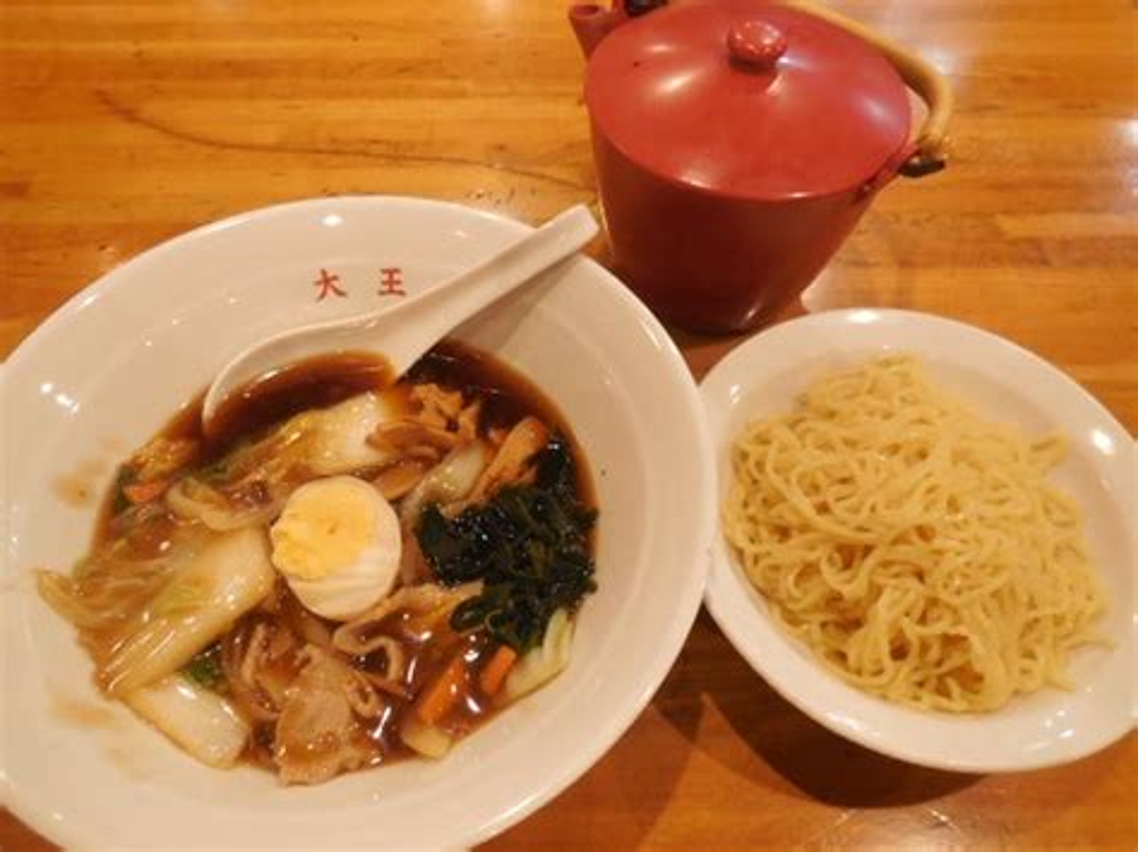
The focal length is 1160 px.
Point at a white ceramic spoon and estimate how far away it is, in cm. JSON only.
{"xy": [414, 315], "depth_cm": 42.4}
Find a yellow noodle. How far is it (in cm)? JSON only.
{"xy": [915, 543], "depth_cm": 41.9}
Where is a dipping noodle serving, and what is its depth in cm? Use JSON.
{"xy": [342, 565], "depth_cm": 37.6}
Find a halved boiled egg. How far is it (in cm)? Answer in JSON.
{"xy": [337, 546], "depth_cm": 37.8}
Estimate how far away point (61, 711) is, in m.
0.342
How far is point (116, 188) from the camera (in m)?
0.549
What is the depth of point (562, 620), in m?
0.376
